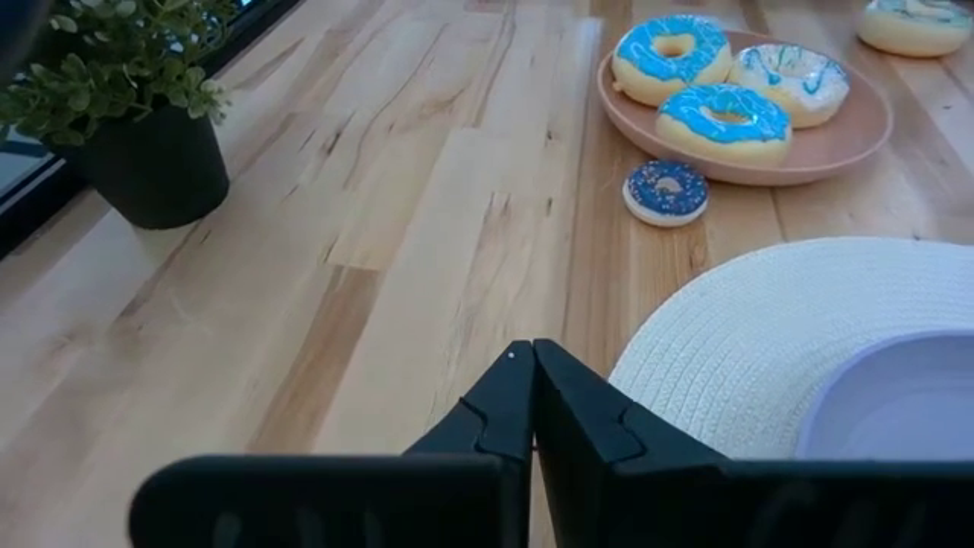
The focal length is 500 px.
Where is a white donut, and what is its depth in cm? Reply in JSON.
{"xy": [789, 73], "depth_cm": 34.9}
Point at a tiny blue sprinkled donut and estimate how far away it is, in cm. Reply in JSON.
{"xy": [664, 189], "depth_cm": 28.7}
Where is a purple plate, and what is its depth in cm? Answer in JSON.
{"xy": [891, 413], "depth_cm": 20.0}
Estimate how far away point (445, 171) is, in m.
0.329
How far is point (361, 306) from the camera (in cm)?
25.4
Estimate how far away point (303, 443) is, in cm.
20.7
